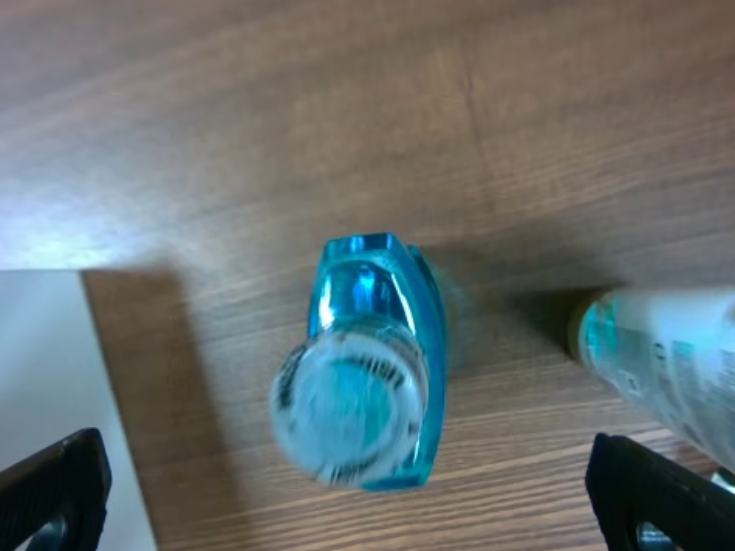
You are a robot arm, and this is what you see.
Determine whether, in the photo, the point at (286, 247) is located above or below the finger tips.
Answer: above
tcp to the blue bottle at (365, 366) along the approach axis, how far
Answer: about 0.6 inches
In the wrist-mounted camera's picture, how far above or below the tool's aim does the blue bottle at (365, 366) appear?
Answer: up 0.4 inches
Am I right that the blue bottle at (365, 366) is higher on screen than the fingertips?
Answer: yes
